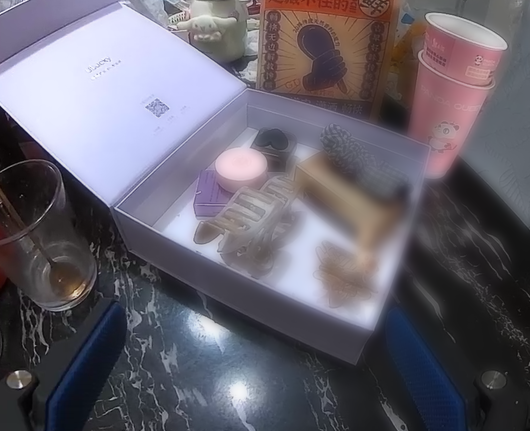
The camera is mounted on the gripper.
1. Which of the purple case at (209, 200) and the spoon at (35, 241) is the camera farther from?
the purple case
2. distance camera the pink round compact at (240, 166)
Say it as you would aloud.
thirty-four centimetres
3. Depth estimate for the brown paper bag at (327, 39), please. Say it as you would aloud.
thirty-six centimetres
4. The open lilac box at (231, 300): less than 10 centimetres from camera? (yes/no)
no
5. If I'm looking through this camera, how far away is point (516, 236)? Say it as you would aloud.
thirty-four centimetres
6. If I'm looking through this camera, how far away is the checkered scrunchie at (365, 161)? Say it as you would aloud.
thirty-two centimetres
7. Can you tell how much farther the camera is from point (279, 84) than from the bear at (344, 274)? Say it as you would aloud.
twelve centimetres
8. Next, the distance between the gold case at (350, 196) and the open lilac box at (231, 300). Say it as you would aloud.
fourteen centimetres
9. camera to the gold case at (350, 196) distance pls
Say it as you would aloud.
thirty-one centimetres
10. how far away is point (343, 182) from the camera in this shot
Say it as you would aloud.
thirty-three centimetres
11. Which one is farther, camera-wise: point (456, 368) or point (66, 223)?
point (66, 223)
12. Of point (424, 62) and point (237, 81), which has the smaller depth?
point (424, 62)
